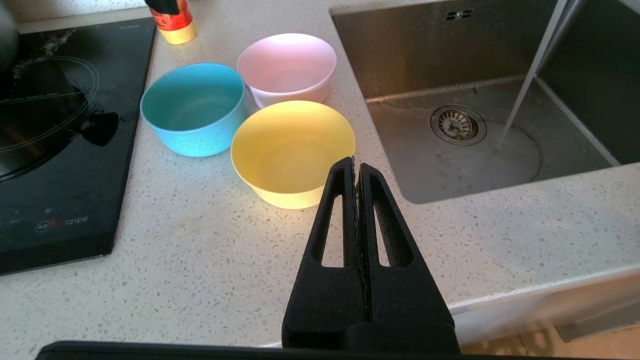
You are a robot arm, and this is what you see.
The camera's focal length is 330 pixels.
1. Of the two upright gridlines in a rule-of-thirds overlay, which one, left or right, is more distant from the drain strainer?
left
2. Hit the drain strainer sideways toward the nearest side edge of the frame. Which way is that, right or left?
right
